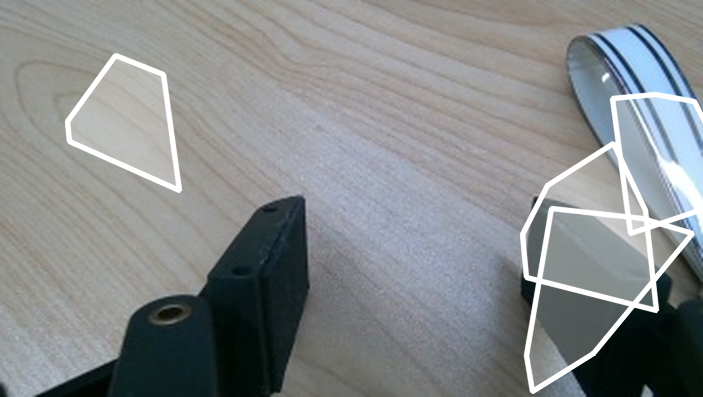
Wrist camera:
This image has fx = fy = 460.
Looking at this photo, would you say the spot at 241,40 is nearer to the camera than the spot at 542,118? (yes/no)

no

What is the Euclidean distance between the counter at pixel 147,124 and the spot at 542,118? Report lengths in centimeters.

11.7

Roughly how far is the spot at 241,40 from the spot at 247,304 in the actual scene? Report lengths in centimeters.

11.3

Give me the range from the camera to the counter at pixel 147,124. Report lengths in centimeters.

13.8

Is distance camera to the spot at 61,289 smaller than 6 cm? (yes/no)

no

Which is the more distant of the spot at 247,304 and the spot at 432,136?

spot at 432,136

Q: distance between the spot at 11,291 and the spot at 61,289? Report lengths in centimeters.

1.2

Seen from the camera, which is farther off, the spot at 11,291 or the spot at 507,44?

spot at 507,44

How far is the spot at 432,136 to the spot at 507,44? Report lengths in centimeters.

4.7

